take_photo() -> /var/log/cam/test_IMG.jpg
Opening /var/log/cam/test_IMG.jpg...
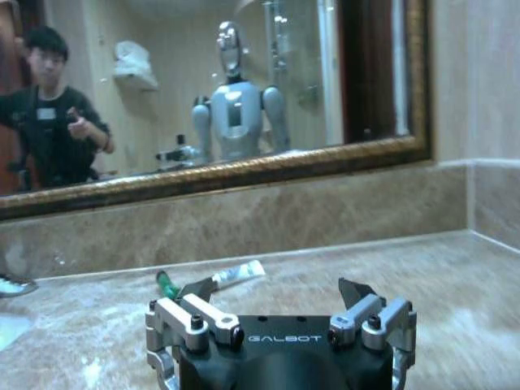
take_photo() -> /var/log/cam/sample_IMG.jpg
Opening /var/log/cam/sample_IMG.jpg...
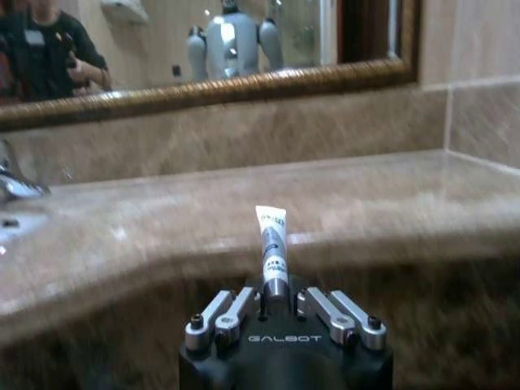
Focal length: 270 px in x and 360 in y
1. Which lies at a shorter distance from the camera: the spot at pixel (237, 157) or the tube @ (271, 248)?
tube @ (271, 248)
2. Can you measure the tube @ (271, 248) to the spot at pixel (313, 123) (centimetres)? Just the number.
50.4
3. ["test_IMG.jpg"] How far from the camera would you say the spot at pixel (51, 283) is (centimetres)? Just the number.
66.5
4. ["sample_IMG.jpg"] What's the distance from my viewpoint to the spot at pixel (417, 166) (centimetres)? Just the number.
57.0
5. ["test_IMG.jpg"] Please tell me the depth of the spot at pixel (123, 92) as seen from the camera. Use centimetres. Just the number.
246.5
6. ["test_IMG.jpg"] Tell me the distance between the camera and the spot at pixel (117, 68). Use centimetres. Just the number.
235.7
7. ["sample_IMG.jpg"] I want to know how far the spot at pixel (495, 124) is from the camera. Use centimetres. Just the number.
52.3
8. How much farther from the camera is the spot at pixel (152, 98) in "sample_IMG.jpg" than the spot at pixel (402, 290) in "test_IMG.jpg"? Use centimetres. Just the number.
26.3
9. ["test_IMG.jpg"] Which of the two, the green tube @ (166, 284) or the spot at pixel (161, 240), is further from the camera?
spot at pixel (161, 240)
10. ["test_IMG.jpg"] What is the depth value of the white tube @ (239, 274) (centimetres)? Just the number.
52.6
